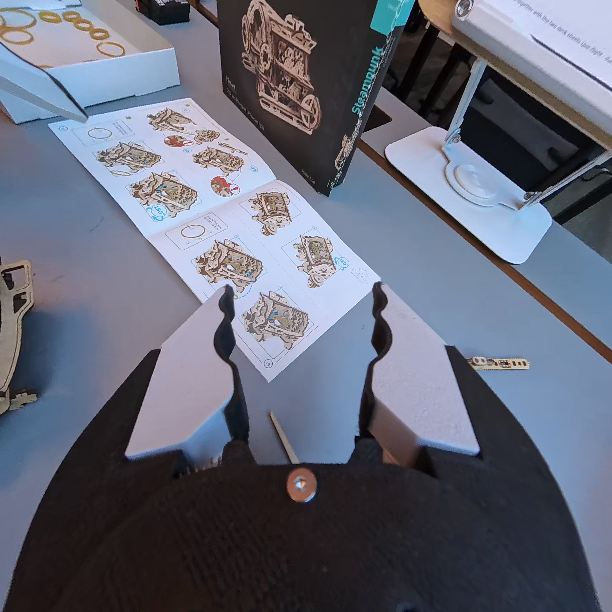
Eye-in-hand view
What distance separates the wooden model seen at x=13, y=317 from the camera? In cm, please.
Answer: 12.9 centimeters
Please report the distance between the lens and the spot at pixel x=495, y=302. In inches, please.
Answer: 10.6 inches
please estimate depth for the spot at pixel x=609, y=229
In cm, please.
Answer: 200.6 centimeters
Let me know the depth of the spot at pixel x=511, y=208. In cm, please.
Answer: 34.7 centimeters
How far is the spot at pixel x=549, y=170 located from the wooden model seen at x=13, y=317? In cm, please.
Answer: 137.0 centimeters
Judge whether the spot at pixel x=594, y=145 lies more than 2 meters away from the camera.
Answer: No
